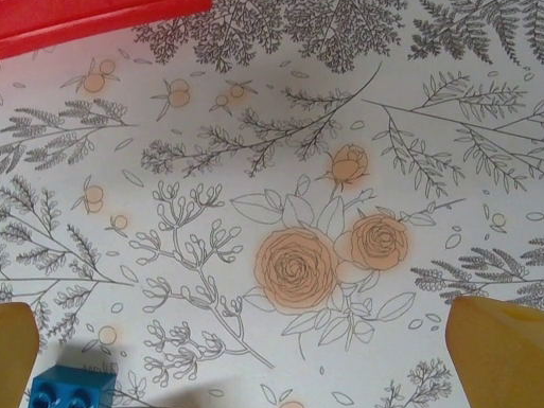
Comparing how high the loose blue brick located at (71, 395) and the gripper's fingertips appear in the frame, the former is lower.
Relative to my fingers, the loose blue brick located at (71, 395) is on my left.
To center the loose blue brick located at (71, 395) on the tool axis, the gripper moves 7.3 cm to the left and 9.5 cm down.
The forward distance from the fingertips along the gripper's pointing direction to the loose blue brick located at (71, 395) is 5.0 cm.
